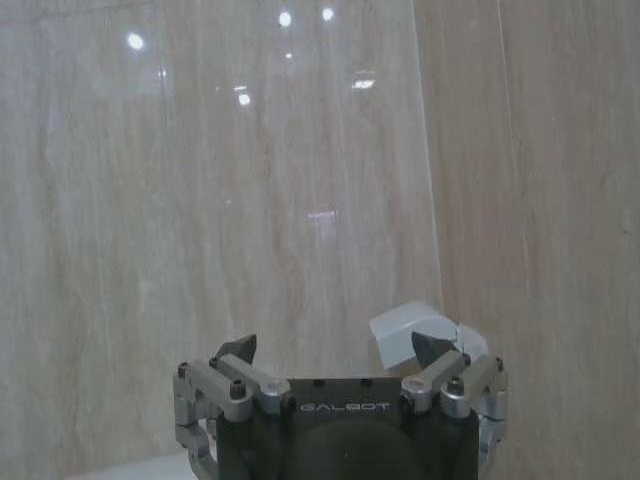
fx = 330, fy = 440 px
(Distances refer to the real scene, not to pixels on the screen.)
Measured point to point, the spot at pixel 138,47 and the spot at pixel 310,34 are 33.0cm apart.
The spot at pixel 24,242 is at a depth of 59.5cm.
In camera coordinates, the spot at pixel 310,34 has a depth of 61.3cm.
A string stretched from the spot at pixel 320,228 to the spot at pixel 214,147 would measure 22.8cm.
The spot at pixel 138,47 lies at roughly 61.6cm from the camera.
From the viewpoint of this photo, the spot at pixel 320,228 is 59.2cm away.
